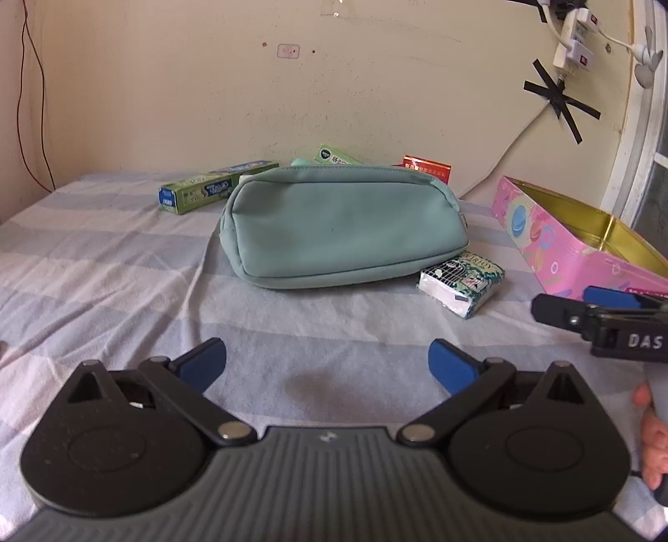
Please report the distance between the lens and the cream wall at (208, 84). Roughly is fine. Use a full sentence.
Answer:
From the look of it, the cream wall at (208, 84) is 41 centimetres from the camera.
Checking: how far is the open pink biscuit tin at (575, 242) from my camera right now? Roughly is fine. Use a full sentence.
Answer:
Measured from the camera, the open pink biscuit tin at (575, 242) is 24 centimetres away.
Which one is farther, camera-wise: the green toothpaste box at (213, 187) or the small green-patterned tissue pack at (464, 281)? Use a full sentence.
Answer:
Between the green toothpaste box at (213, 187) and the small green-patterned tissue pack at (464, 281), the more distant from the lens is the green toothpaste box.
Tell me the distance between the bed sheet at (104, 259) and the spot at (199, 368). Roughly is fine. Use a full sentence.
Answer:
The vector from the bed sheet at (104, 259) to the spot at (199, 368) has a length of 22 centimetres.
Find the depth of the green packet at (336, 155). Roughly is fine. Use a full sentence.
Answer:
The camera is separated from the green packet at (336, 155) by 41 centimetres.
Depth-wise, which is further back, the bed sheet at (104, 259) or the spot at (263, 163)? Use a full sentence.
Answer:
Comparing the spot at (263, 163) and the bed sheet at (104, 259), the more distant object is the spot at (263, 163).
